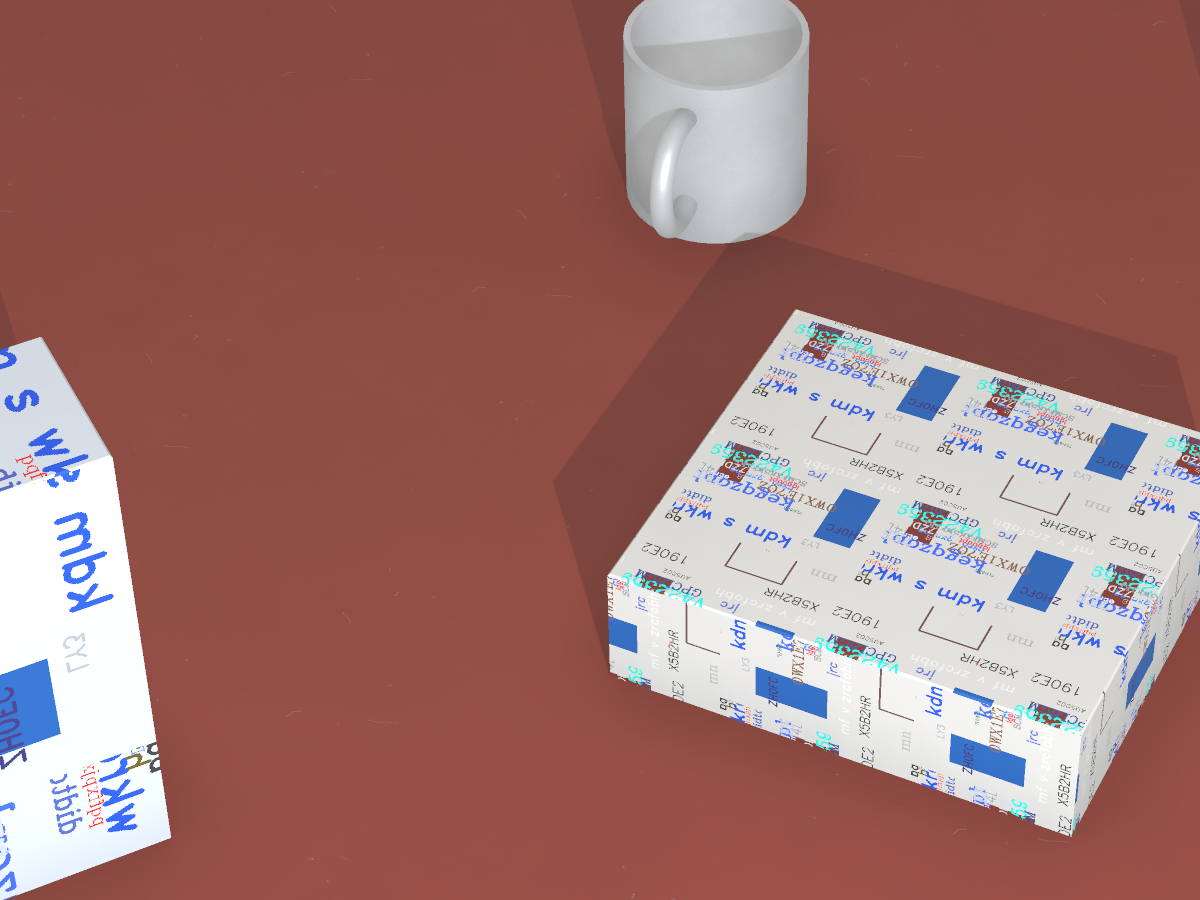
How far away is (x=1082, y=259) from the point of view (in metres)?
1.583

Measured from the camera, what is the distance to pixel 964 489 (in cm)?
139.7

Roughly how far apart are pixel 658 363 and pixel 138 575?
0.242 metres

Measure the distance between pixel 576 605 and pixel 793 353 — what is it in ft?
0.440

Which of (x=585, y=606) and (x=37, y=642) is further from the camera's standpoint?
(x=585, y=606)

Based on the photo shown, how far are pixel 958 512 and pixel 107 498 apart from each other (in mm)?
342

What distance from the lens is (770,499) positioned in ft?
4.578

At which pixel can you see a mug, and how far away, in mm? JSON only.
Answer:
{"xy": [716, 134], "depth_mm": 1556}

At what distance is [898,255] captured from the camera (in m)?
1.588

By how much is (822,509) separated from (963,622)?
0.079 metres

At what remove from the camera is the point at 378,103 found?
1.676 m

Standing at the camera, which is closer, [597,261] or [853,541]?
[853,541]

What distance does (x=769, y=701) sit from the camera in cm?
137.0

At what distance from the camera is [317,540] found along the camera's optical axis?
1465mm

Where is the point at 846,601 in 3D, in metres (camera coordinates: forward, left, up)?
(1.354, -0.092, -0.056)

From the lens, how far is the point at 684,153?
1.566 meters

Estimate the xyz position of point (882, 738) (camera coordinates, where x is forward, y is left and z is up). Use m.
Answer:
(1.354, -0.105, -0.107)

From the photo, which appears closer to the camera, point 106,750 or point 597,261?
point 106,750
